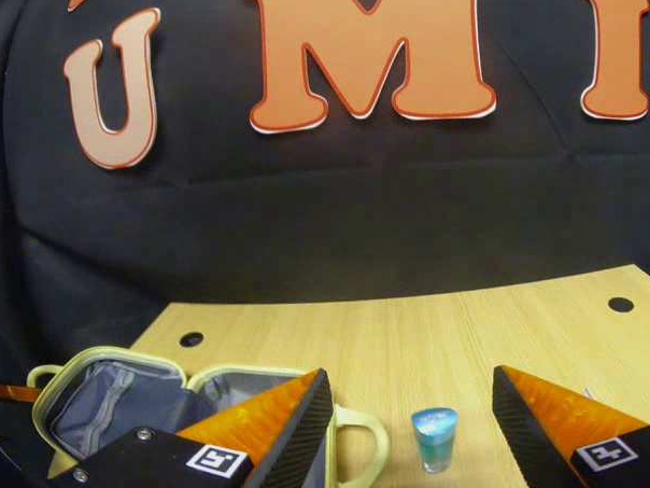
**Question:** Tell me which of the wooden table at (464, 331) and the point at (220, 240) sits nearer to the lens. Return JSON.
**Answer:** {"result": "wooden table at (464, 331)"}

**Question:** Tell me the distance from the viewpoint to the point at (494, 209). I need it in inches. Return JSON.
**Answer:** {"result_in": 20.7}

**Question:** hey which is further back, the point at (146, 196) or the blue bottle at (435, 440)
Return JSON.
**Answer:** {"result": "point at (146, 196)"}

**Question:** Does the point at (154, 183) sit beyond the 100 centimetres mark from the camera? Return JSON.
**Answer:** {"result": false}

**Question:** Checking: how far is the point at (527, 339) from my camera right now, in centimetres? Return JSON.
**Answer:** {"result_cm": 47.9}

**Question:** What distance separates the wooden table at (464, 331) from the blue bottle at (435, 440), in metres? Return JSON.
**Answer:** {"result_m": 0.325}

